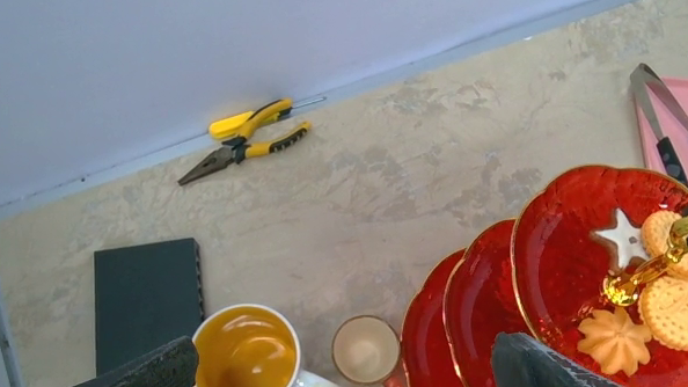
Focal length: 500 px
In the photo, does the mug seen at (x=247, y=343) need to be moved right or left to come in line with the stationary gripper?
Right
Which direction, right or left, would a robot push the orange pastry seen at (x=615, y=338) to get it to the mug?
Left
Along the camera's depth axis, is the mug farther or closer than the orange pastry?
Farther
